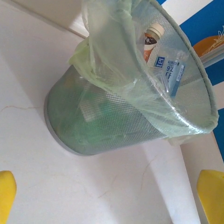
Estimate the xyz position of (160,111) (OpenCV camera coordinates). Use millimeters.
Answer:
(61, -1, 234)

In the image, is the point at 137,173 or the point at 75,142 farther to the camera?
the point at 137,173

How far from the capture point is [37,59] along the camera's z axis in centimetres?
46.2

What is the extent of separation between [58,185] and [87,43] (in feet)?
0.943

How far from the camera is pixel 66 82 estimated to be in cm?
35.4

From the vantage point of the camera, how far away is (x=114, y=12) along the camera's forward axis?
8.78 inches

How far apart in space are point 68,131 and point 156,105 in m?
0.203

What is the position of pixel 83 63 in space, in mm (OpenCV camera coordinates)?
(-43, -74, 278)

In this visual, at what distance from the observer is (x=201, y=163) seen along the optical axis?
2.605ft

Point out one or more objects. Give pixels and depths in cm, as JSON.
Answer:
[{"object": "pale green liner", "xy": [107, 56], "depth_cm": 23.4}]

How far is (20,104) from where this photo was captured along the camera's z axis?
1.268 feet

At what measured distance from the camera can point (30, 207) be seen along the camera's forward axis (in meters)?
0.327

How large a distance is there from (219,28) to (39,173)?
30.98 inches

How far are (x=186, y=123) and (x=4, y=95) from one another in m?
0.348

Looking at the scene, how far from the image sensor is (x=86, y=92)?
0.305 metres

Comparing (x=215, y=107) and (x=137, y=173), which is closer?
(x=215, y=107)

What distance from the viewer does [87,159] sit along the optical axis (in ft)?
1.480

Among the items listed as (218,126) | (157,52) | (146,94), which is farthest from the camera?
(218,126)
